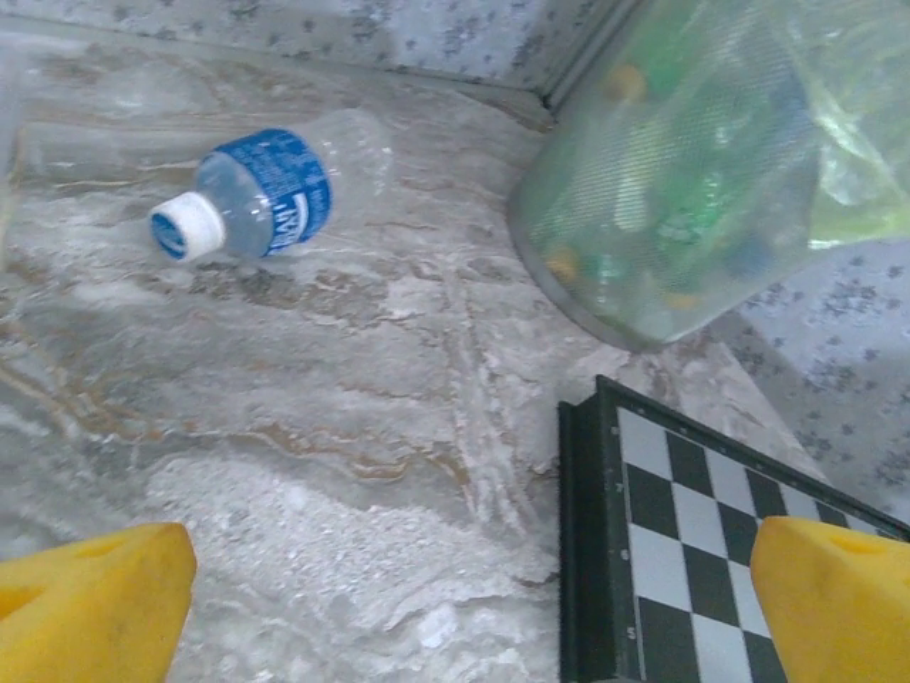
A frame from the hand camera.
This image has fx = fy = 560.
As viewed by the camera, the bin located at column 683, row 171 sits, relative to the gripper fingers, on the right.
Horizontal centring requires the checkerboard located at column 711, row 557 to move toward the left.
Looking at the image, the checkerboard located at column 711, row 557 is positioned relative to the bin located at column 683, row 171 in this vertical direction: down.
